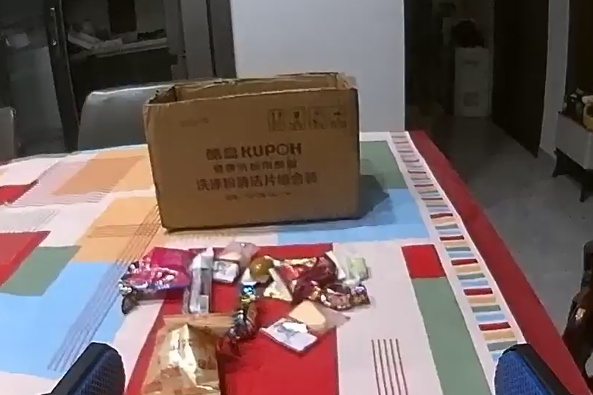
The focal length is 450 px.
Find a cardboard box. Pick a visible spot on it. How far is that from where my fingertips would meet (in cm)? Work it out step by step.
Where the fingertips would meet: at (314, 336), depth ≈ 12.9 cm
Cardboard box: at (235, 151), depth ≈ 48.3 cm
Ahead = object depth - fingertip depth = 48.3 - 12.9 = 35.4 cm
Right of the fingertips ≈ -8.2 cm
Down from the fingertips ≈ -10.1 cm
Total distance = sqrt(ahead^2 + right^2 + down^2) = sqrt(35.4^2 + (-8.2)^2 + (-10.1)^2) = 37.7 cm
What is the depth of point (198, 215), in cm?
51.5
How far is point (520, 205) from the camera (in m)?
2.14
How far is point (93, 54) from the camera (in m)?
3.26
